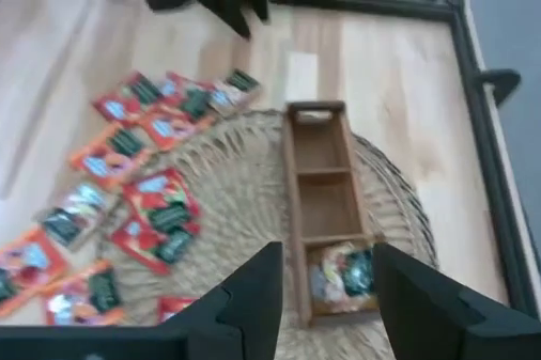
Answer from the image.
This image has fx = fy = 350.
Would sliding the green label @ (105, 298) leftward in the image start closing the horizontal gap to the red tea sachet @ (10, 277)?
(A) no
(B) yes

B

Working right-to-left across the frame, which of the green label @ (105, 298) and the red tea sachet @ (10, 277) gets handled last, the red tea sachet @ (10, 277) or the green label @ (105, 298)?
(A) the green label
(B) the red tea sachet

B

